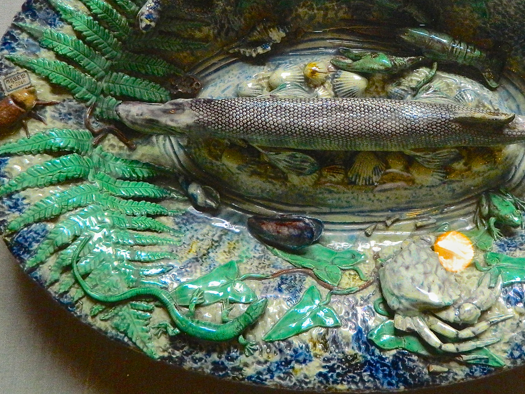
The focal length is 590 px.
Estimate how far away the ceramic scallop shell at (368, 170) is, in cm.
51.2
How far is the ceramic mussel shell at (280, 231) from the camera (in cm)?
45.2
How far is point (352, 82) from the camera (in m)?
0.477
